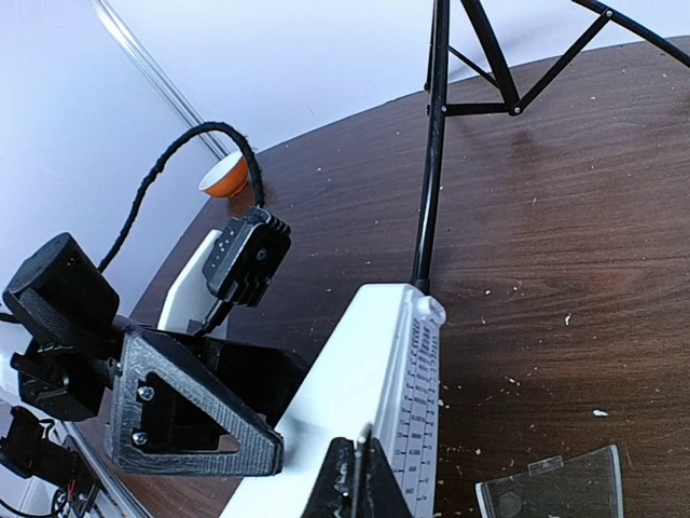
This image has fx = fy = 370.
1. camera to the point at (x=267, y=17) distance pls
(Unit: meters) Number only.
0.572
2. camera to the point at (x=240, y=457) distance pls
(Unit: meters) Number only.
0.116
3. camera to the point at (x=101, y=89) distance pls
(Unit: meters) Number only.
0.636
